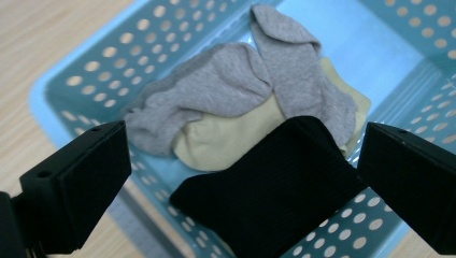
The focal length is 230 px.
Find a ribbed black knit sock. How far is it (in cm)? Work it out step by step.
Pixel: (264, 201)
Endpoints: (242, 157), (300, 238)
Size in the image = sqrt((300 - 242)**2 + (238 - 157)**2) = 100 px
Actual size ~ 7.6 cm
Depth = focal length * actual size / size in the image = 230 * 7.6 / 100 = 17.5 cm
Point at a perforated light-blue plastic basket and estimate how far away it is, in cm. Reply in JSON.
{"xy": [386, 39], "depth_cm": 23.8}
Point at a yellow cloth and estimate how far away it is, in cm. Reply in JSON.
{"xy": [214, 140], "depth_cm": 21.1}
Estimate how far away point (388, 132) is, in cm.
7.8
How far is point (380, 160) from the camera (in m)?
0.081
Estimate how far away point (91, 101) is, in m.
0.182
